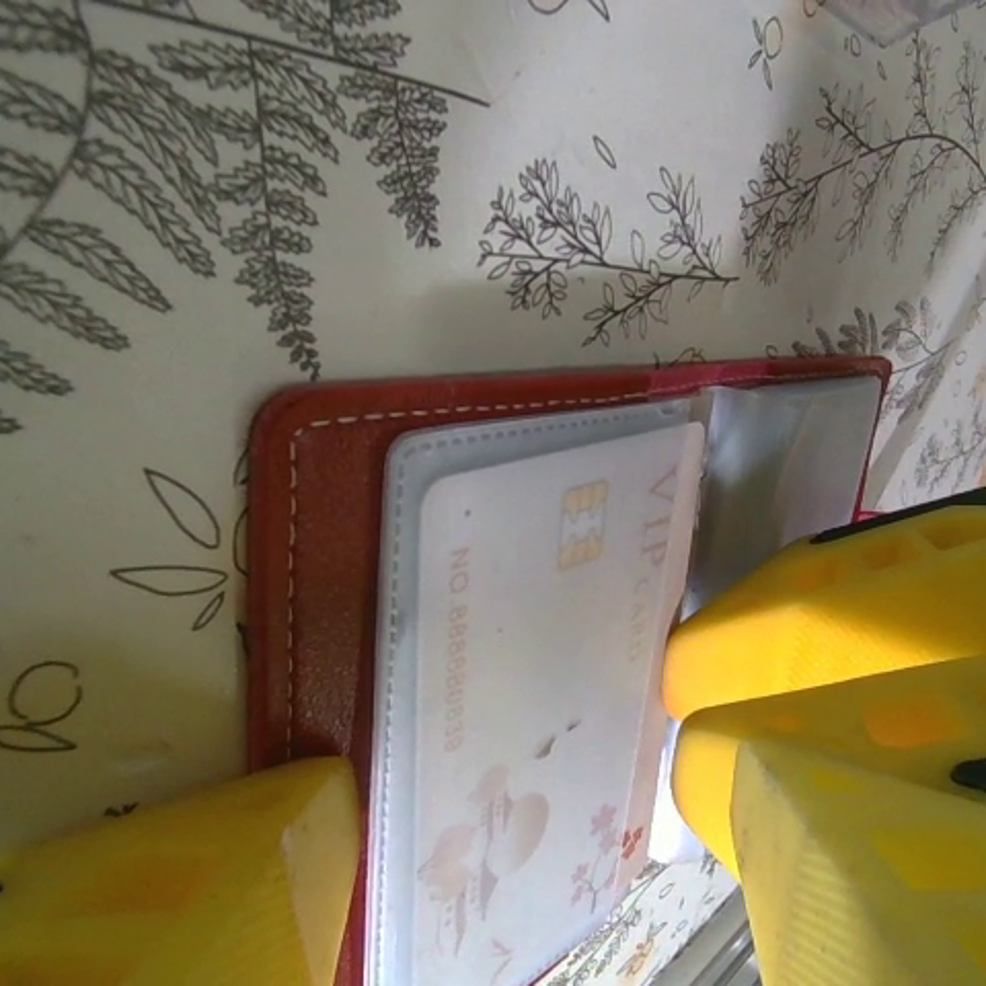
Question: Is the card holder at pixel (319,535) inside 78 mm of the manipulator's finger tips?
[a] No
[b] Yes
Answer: [b]

